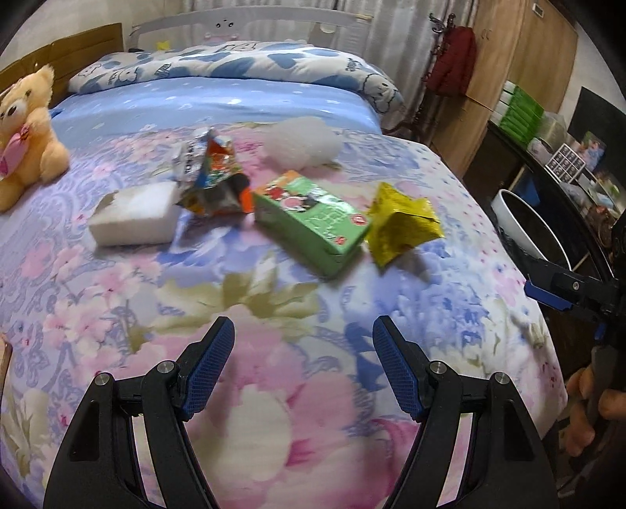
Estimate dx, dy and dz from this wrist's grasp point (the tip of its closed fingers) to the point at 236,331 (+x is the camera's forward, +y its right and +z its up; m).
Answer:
(0.011, -0.040, -0.011)

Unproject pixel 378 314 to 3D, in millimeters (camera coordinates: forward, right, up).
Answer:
(163, 55, -41)

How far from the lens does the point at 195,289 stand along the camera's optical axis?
0.154 metres

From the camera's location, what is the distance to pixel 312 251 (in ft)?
0.565

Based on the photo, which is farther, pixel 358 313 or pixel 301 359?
pixel 358 313

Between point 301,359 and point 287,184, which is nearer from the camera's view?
point 301,359

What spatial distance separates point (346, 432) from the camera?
111 millimetres

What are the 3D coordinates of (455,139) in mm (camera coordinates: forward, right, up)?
(1500, 1256, 963)

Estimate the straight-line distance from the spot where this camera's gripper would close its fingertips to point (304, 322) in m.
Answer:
0.023

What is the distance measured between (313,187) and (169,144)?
22.9 cm

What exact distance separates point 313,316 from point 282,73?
956 mm

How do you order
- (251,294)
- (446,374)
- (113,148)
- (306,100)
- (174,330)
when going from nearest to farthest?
(446,374) < (174,330) < (251,294) < (113,148) < (306,100)

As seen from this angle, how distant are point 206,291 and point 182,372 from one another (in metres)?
0.088

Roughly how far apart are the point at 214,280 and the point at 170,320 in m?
0.042

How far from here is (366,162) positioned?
0.298m

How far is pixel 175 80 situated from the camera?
2.448ft

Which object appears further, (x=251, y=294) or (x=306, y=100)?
(x=306, y=100)

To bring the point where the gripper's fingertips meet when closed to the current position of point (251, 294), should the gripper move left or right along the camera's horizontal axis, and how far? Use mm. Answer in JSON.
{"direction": "left", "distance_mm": 33}

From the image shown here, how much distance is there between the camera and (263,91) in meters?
0.640

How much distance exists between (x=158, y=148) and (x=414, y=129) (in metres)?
2.327

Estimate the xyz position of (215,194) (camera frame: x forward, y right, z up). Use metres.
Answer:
(0.174, -0.066, 0.049)

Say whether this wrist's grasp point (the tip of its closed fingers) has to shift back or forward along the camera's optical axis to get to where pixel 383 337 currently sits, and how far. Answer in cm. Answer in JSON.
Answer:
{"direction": "back", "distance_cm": 2.8}

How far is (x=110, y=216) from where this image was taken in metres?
0.146

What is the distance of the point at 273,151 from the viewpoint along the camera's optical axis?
24.2cm

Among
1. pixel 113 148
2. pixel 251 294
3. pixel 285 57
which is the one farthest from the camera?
pixel 285 57

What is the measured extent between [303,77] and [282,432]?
1.003 meters

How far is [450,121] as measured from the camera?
1559 millimetres
